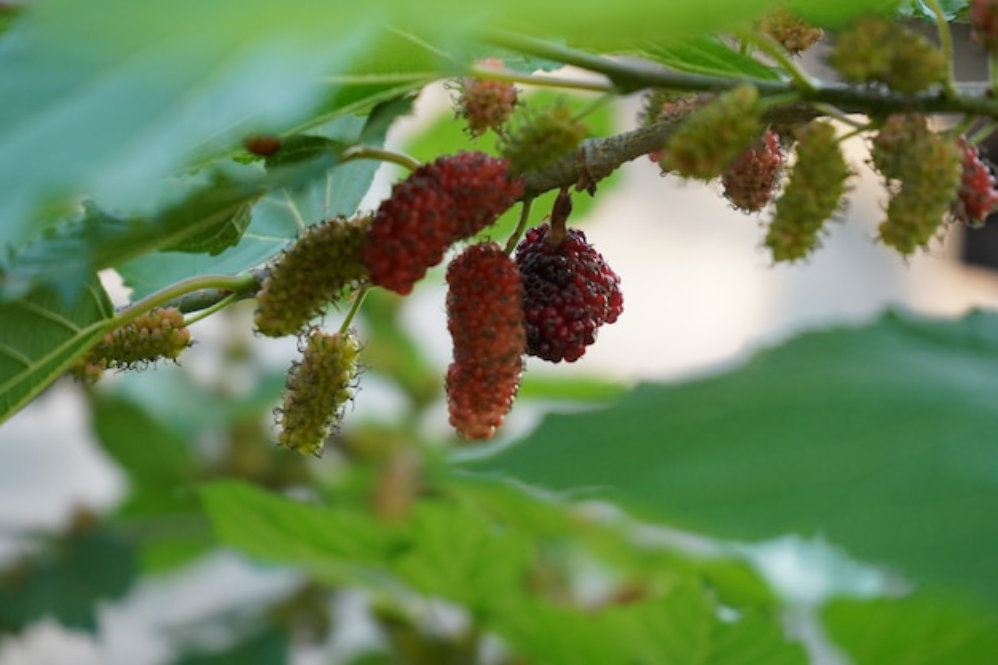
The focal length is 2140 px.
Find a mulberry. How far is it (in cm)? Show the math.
Pixel: (483, 338)
Edge pixels: (480, 437), (488, 243)
Apparent size = sqrt((488 - 480)**2 + (437 - 243)**2) = 194 px
Actual size ~ 2.8 cm
Distance = focal length * actual size / apparent size = 2140 * 2.8 / 194 = 30.9 cm
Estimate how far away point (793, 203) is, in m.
0.29
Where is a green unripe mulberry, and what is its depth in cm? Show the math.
Pixel: (809, 193)
Edge pixels: (786, 260), (831, 125)
Apparent size = sqrt((831 - 786)**2 + (260 - 125)**2) = 142 px
Actual size ~ 2.0 cm
Distance = focal length * actual size / apparent size = 2140 * 2.0 / 142 = 30.1 cm
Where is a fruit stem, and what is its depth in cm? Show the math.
Pixel: (538, 80)
Edge pixels: (467, 70), (614, 88)
Apparent size = sqrt((614 - 467)**2 + (88 - 70)**2) = 148 px
Actual size ~ 2.2 cm
Distance = focal length * actual size / apparent size = 2140 * 2.2 / 148 = 31.8 cm
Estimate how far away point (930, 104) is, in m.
0.30
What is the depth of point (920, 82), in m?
0.29
